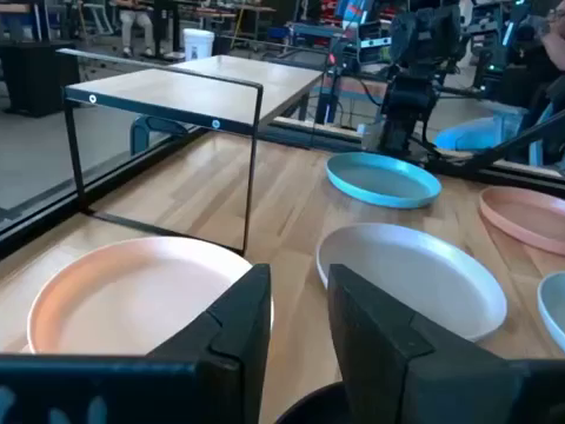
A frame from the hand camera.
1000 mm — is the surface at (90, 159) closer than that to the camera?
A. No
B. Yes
A

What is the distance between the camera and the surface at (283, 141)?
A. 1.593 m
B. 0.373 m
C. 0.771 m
C

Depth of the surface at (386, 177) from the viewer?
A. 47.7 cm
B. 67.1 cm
B

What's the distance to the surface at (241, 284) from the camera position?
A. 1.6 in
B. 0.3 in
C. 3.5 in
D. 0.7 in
C

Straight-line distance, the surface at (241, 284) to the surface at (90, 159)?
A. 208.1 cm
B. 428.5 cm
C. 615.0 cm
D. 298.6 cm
D

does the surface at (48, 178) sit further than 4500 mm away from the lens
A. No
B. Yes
A

